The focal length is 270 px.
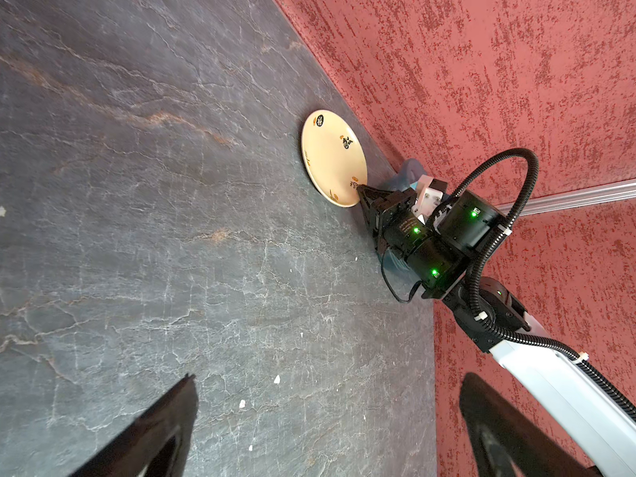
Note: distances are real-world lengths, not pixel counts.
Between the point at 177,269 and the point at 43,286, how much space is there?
3.27 inches

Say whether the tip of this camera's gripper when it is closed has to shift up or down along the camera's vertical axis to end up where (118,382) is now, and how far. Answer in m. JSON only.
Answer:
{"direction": "down", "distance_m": 0.049}

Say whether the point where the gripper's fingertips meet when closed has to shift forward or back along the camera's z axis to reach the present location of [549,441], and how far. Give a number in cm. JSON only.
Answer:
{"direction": "back", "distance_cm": 3.2}

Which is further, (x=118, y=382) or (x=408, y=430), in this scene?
(x=408, y=430)

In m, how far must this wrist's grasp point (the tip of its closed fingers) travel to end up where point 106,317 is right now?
0.193

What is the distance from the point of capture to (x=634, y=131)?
1.716ft

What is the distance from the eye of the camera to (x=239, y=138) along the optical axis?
1.048 feet

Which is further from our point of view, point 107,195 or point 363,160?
point 363,160

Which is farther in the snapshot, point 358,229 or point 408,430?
point 408,430

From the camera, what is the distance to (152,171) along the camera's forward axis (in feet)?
0.793

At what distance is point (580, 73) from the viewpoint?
0.441 metres

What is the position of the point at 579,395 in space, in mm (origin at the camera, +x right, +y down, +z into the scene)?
(253, 142, 249)

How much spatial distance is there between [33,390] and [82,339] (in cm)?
3.2

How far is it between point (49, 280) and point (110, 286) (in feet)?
0.108

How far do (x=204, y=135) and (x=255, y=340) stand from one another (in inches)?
8.34

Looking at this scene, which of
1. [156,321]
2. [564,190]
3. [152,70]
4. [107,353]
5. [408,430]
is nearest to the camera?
[107,353]

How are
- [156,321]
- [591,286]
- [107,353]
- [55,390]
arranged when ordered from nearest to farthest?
[55,390] < [107,353] < [156,321] < [591,286]

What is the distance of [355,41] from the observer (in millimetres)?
465

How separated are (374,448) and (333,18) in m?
0.678

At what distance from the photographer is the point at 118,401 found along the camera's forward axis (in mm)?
203

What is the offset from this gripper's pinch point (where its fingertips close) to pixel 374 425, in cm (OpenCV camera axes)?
(9.6, 25.4, 37.1)

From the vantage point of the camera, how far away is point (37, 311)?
179mm

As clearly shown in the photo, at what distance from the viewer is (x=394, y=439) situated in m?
0.515

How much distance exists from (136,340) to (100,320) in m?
0.029

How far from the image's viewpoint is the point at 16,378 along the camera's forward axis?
16.8cm

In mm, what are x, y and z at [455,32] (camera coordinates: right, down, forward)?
(223, -311, 421)

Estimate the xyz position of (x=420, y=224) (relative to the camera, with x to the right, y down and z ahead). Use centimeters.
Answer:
(14.7, -1.8, 37.5)
